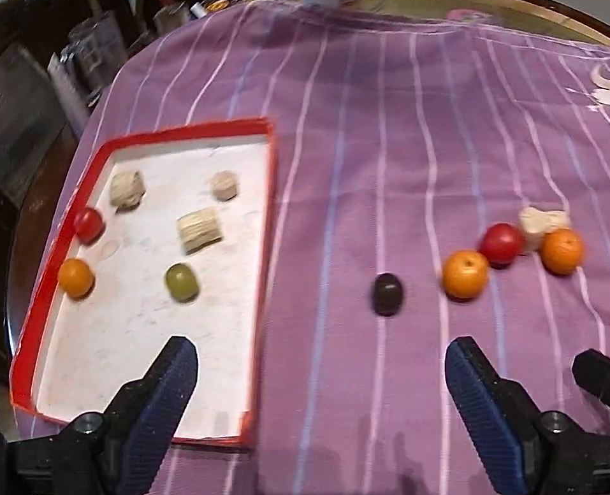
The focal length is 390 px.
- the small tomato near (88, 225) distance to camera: 33 cm.
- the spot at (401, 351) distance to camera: 25 cm.
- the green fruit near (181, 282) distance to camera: 28 cm.
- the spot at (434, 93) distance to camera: 42 cm.
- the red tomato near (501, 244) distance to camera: 27 cm.
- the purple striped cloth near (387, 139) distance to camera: 37 cm.
